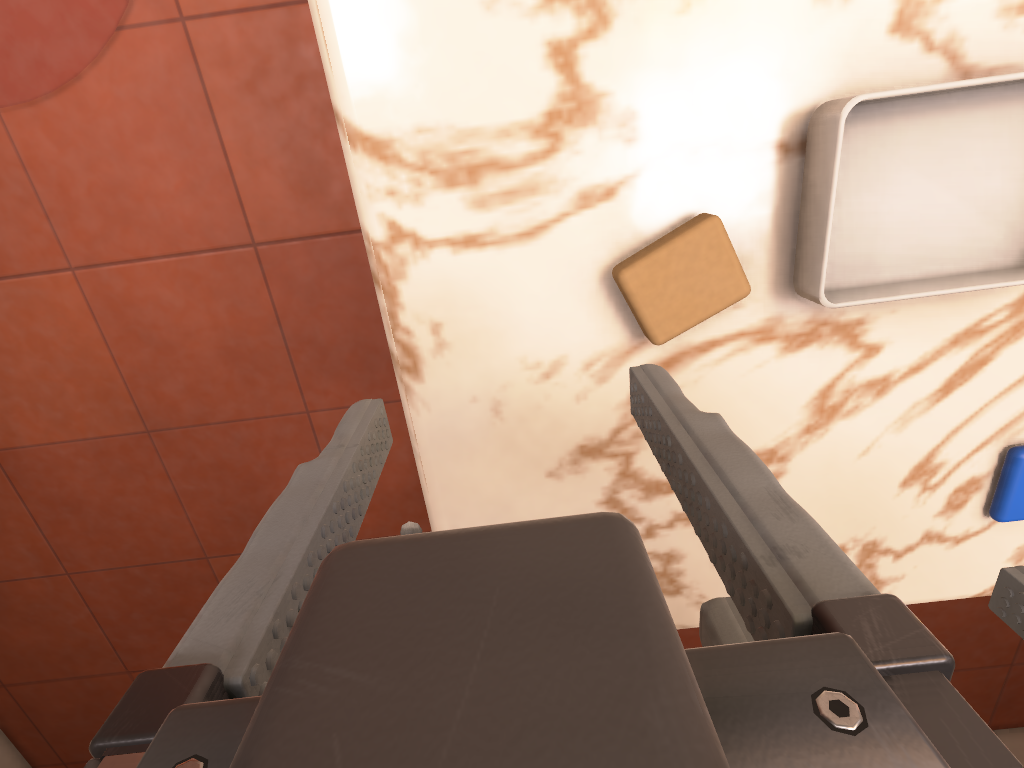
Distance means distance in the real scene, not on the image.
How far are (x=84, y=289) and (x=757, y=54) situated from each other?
1.425 metres

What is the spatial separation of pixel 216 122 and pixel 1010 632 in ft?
8.859

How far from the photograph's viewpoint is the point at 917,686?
2.43 inches

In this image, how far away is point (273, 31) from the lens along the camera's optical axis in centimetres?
96.7

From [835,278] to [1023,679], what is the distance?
95.72 inches

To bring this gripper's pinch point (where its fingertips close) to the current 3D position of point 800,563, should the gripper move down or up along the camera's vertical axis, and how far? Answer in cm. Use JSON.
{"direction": "down", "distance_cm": 2.2}

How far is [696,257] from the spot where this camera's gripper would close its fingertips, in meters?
0.153

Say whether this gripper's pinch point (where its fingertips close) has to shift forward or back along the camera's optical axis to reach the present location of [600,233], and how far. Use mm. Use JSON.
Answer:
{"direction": "forward", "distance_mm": 109}

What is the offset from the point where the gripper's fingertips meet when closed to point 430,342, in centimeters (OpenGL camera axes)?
(-4.7, 3.2, -13.1)

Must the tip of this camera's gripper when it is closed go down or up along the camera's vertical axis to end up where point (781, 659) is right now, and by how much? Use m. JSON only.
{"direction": "down", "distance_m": 0.024}

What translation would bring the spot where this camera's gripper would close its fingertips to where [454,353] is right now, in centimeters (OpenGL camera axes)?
(-3.3, 2.5, -13.4)

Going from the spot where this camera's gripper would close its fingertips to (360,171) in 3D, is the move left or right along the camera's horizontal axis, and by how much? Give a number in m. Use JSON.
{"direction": "left", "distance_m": 0.078}

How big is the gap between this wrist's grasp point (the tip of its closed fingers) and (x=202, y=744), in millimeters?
122

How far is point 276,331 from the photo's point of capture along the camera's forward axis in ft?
3.943

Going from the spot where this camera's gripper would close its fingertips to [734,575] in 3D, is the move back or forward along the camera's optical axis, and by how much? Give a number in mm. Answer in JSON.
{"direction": "back", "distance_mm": 76}

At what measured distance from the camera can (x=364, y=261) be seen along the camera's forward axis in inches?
44.96

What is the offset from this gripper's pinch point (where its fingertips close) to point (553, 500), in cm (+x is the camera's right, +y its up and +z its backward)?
(3.0, -7.3, -17.8)

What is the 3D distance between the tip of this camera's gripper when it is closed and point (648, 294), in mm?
136

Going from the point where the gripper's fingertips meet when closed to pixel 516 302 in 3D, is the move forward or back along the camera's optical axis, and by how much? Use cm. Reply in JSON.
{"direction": "forward", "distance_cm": 12.3}

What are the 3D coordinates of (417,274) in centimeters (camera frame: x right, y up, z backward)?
(-5.3, 6.2, -28.4)
